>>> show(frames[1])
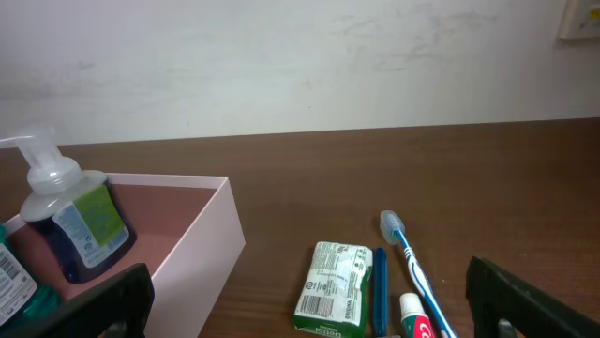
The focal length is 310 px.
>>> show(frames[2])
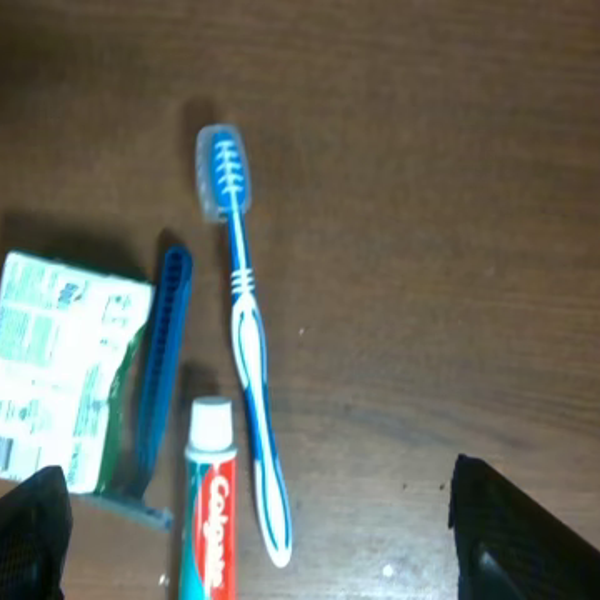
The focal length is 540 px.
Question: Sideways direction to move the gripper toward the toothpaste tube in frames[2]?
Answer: Left.

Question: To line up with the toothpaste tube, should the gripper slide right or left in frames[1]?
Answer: Right.

